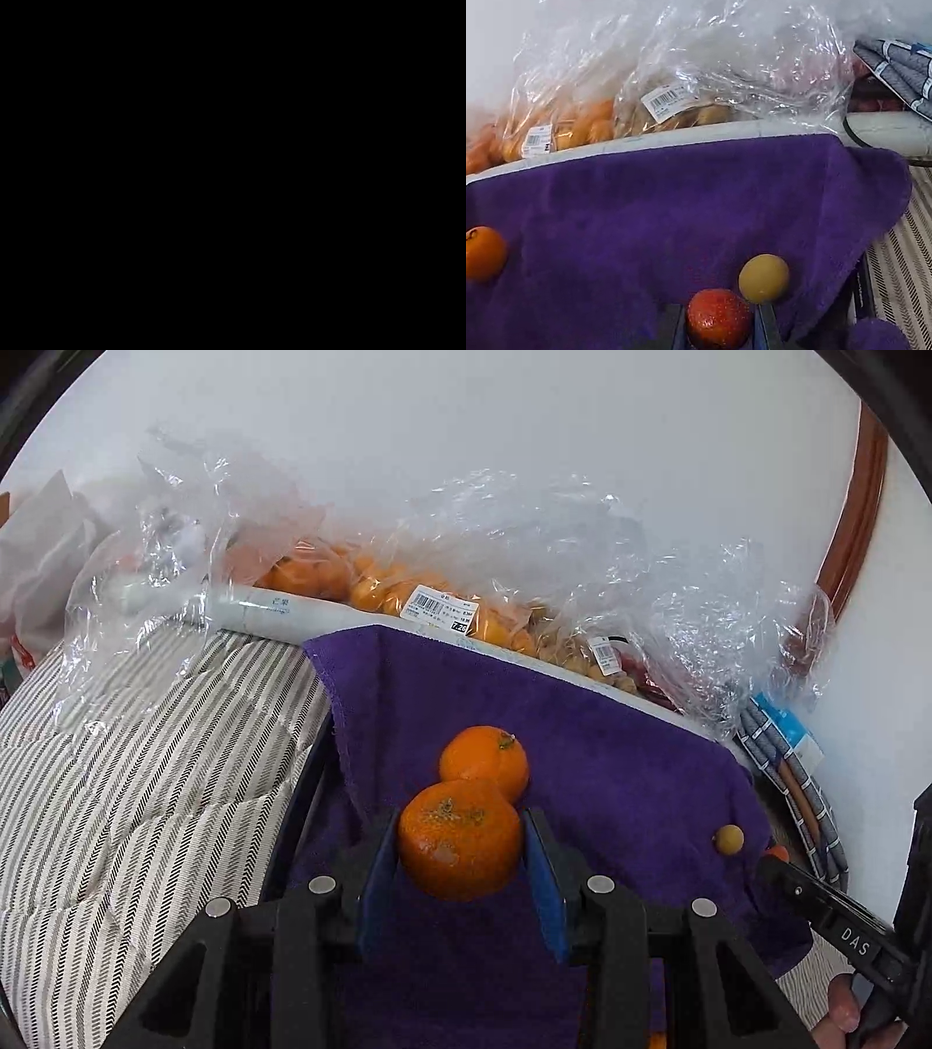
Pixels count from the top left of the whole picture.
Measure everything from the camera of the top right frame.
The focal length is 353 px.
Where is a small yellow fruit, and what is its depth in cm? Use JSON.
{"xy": [763, 277], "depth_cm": 15.6}
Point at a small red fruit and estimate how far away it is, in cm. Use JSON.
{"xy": [719, 320], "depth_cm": 10.5}
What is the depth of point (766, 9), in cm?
23.9
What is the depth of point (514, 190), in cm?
26.4
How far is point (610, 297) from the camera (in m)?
0.182
